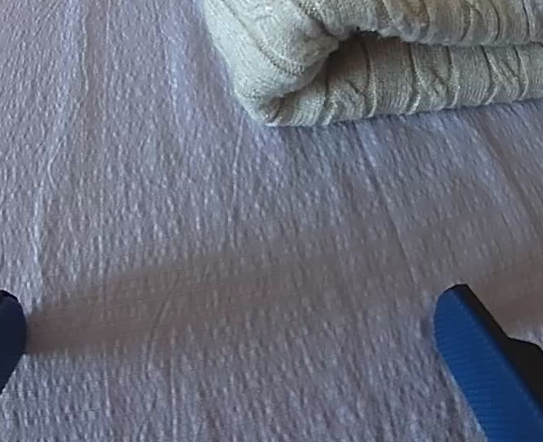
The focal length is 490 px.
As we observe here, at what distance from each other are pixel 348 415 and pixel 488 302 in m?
0.049

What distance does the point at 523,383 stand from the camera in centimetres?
7.8

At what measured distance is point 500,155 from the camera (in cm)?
14.7

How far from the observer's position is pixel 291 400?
11.1 centimetres

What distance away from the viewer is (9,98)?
0.147 m

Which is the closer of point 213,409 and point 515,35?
point 213,409

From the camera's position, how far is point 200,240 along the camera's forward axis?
0.128 m

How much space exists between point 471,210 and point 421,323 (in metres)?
0.039

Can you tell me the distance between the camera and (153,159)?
0.139 meters

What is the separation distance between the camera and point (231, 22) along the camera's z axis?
0.122 meters

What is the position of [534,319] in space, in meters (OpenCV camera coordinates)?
(0.074, 0.029, 0.123)

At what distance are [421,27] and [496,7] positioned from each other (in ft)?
0.098

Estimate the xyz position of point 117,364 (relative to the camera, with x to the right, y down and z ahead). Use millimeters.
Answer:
(-37, 36, 112)

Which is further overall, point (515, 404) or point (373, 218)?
point (373, 218)

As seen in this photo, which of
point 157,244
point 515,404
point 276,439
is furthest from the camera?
point 157,244

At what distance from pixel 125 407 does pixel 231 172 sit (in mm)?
70

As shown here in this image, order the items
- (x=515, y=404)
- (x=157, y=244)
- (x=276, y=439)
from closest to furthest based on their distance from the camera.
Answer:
(x=515, y=404), (x=276, y=439), (x=157, y=244)

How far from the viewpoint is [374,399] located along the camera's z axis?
11.2 centimetres

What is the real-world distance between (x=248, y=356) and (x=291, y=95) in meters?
0.071

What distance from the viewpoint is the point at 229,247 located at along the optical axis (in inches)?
5.04

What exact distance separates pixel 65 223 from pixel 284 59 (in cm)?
7.4

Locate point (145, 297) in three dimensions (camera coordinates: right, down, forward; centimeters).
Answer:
(-3.1, 2.0, 12.0)

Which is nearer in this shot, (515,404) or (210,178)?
(515,404)
